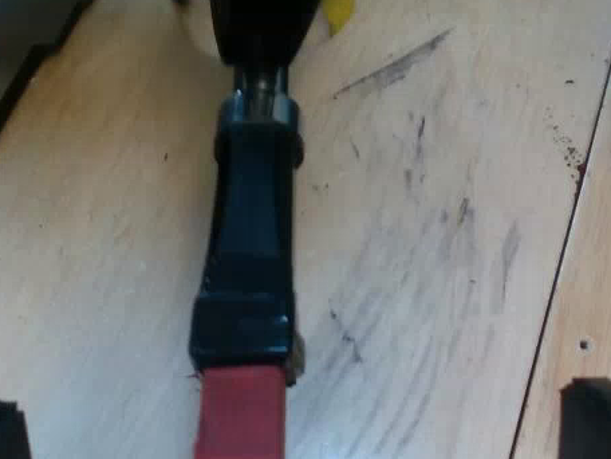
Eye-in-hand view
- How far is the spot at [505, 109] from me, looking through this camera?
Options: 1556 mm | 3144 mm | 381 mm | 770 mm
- 381 mm
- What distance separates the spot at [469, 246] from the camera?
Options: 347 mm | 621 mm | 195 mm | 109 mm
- 347 mm
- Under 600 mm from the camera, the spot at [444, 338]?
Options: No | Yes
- Yes
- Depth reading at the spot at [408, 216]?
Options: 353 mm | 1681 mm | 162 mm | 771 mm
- 353 mm
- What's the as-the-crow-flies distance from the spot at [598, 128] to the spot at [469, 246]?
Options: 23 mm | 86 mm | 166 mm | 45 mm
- 86 mm
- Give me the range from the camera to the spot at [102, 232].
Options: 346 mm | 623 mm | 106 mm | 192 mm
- 346 mm
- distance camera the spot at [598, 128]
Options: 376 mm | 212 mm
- 376 mm
